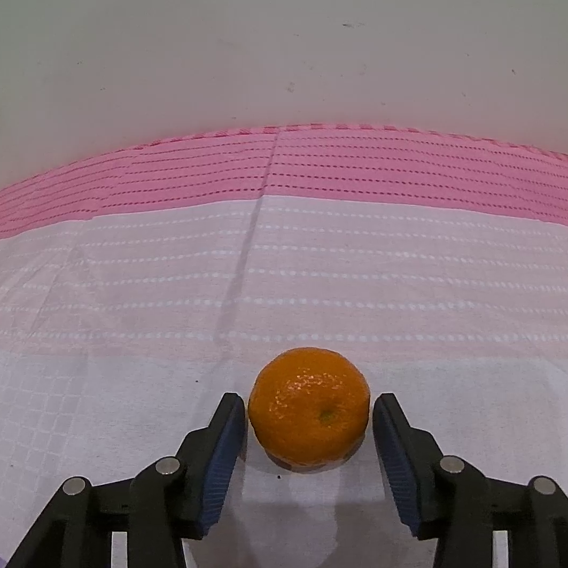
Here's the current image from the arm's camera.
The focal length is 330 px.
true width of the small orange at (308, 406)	4.0 centimeters
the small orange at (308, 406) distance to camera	10.0 centimeters
